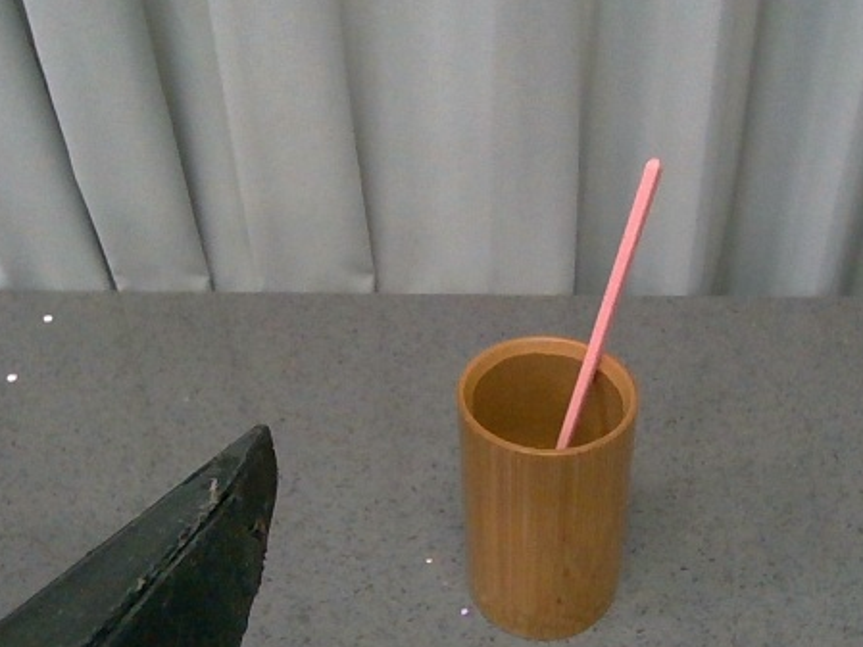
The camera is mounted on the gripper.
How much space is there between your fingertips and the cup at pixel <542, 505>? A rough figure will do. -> About 10 inches
